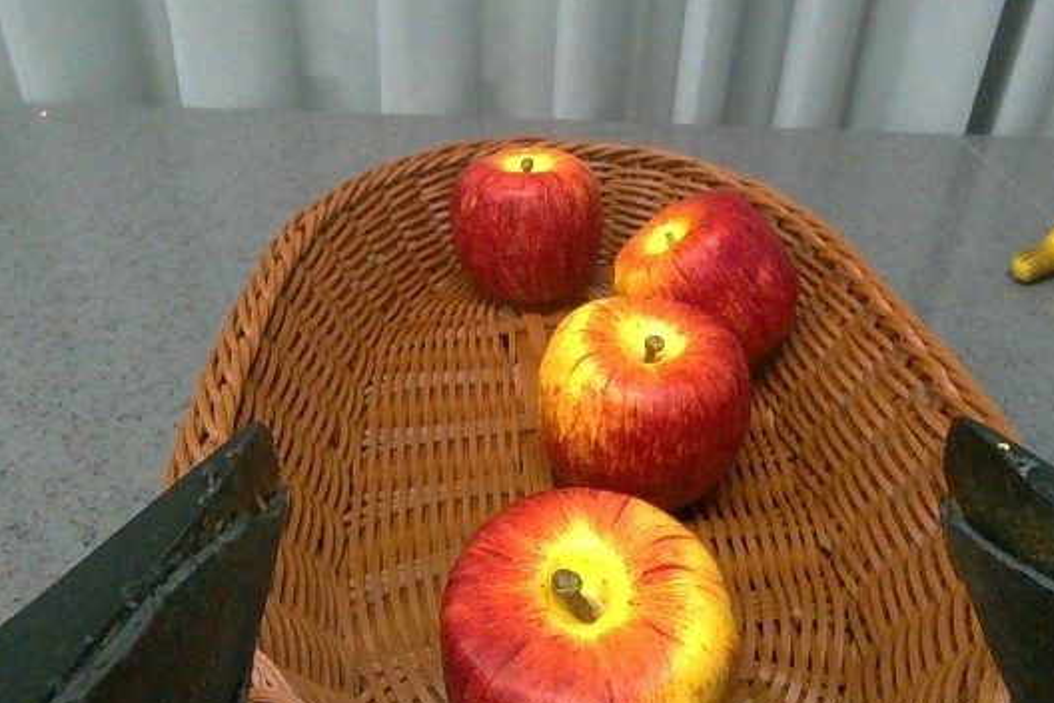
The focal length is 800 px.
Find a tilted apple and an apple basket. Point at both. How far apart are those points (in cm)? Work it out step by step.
Tilted apple: at (709, 266), depth ≈ 29.1 cm
Apple basket: at (388, 412), depth ≈ 31.7 cm
Gap across the image ≈ 13.5 cm
Depth gap = 31.7 − 29.1 = 2.6 cm
Straight-line distance = √(gap across the image² + depth gap²) = √(13.5² + 2.6²) = 13.7 cm
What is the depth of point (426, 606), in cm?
23.9
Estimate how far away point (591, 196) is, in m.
0.36
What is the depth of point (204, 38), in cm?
62.8
